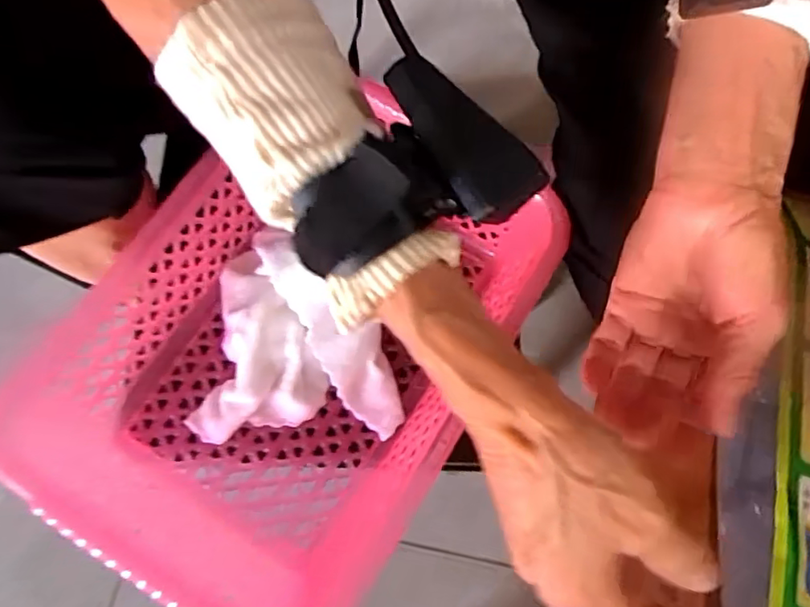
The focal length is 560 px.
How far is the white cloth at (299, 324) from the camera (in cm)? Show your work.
Endpoints: (186, 419), (405, 418)
Physical size ≈ 14.3 cm
Apparent size = sqrt((405 - 186)^2 + (419 - 418)^2) = 219 px
Depth = focal length * physical size / apparent size = 560 * 14.3 / 219 = 36.6 cm
